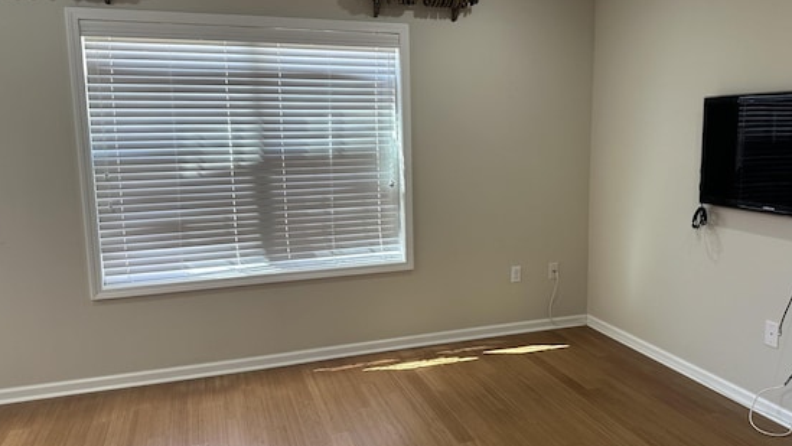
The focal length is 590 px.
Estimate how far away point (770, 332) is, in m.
2.875
